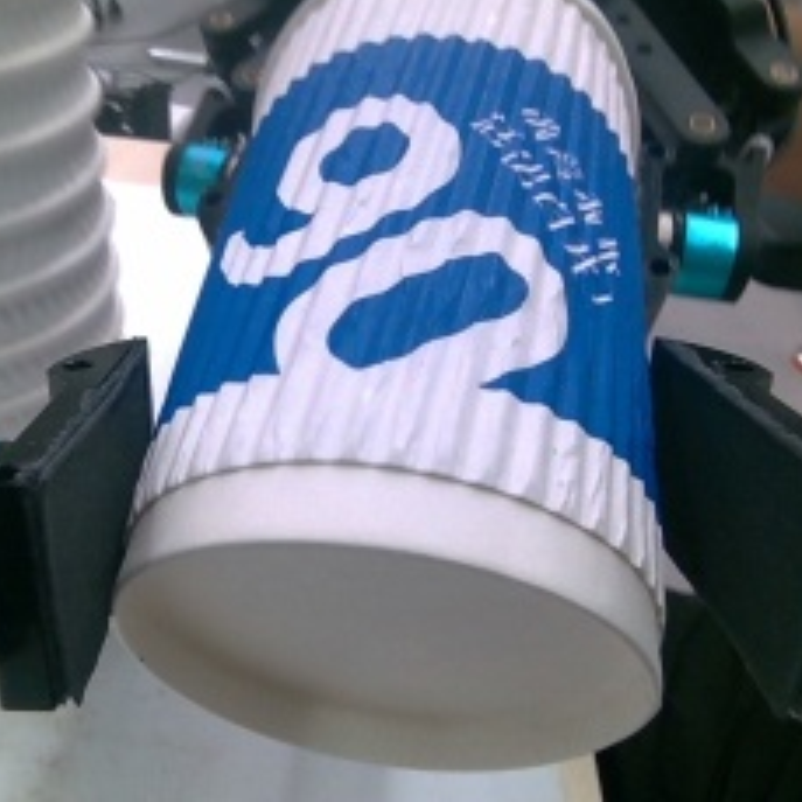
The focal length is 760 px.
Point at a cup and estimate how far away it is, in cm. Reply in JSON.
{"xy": [411, 365], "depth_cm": 7.8}
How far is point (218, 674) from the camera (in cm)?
9.1
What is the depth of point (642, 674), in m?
0.08
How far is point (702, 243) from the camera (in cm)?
14.2
